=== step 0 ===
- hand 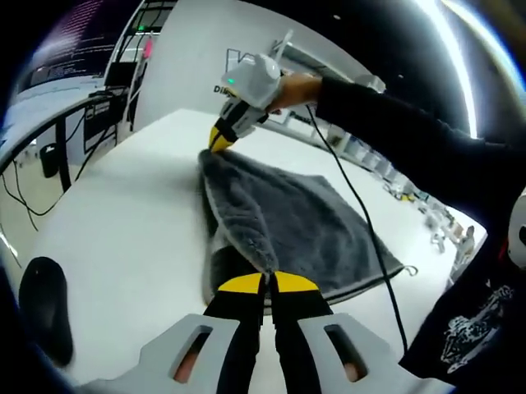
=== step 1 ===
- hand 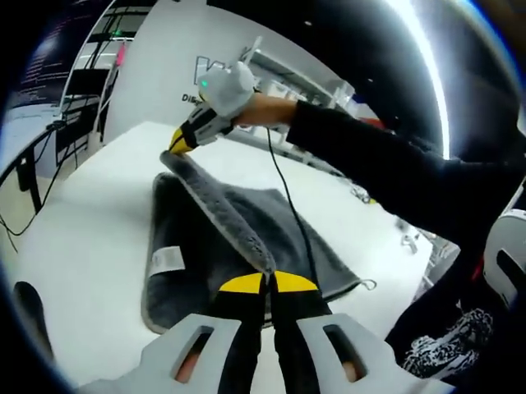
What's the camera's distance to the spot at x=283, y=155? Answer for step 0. Roughly 63.0 centimeters
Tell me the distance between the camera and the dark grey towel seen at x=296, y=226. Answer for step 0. Roughly 24.8 centimeters
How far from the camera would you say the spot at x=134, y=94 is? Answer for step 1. Roughly 160.1 centimeters
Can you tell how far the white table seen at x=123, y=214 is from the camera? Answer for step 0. Roughly 15.3 centimeters
